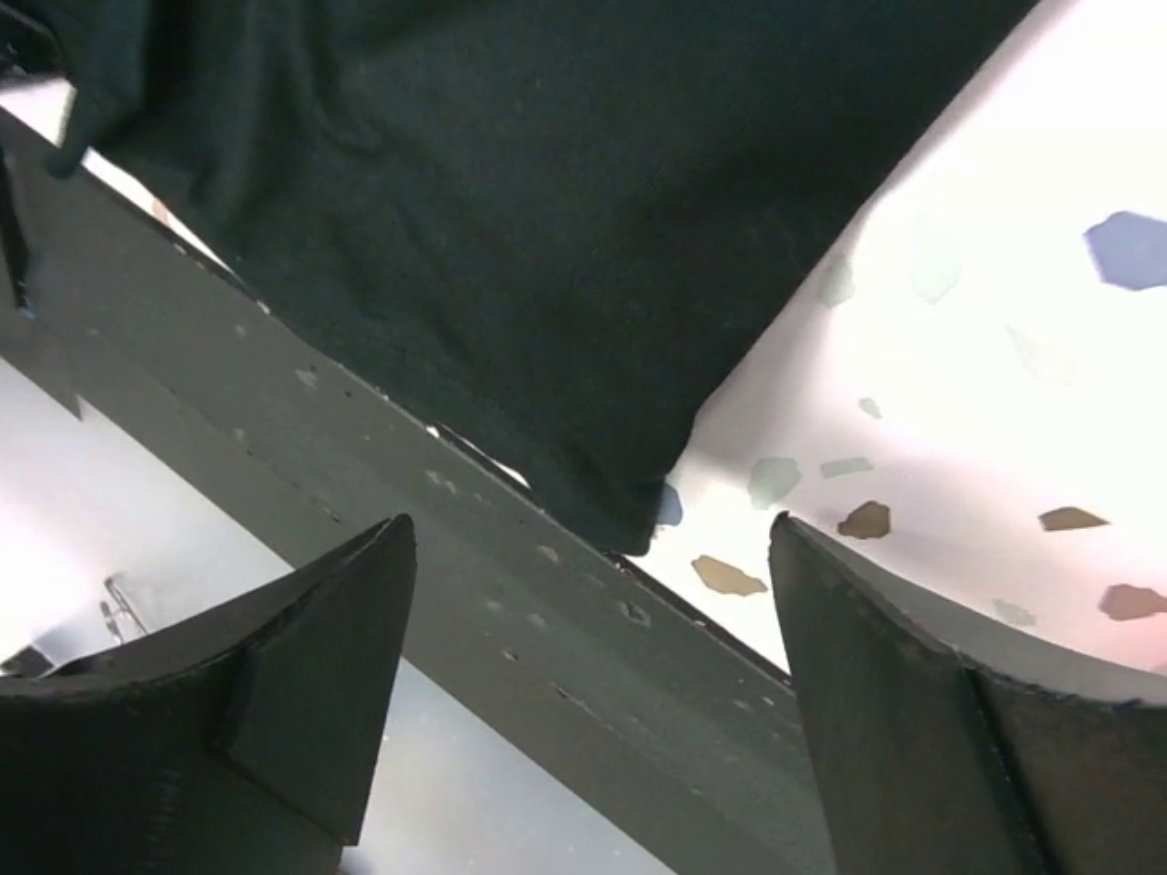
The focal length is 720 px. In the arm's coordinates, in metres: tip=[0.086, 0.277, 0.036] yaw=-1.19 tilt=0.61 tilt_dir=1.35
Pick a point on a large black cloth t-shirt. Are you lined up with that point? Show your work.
Large black cloth t-shirt: pixel (537, 214)
Where the gripper would land, going straight down: (648, 474)
Error right in the image: about -0.028 m
Error up in the image: about 0.057 m
Image right, in the arm's axes = (cos(yaw), sin(yaw)) = (cos(-1.19), sin(-1.19)) = (0.372, -0.928)
Image up, in the arm's axes = (-sin(yaw), cos(yaw)) = (0.928, 0.372)
Move = error right * image right + error up * image up = -0.028 * (0.372, -0.928) + 0.057 * (0.928, 0.372) = (0.042, 0.047) m
New position = tip + move = (0.086, 0.277) + (0.042, 0.047) = (0.128, 0.324) m
Distance to move = sqrt(0.042^2 + 0.047^2) = 0.063 m
Lined up (within 0.02 m)? 0.063 >= 0.02, so no
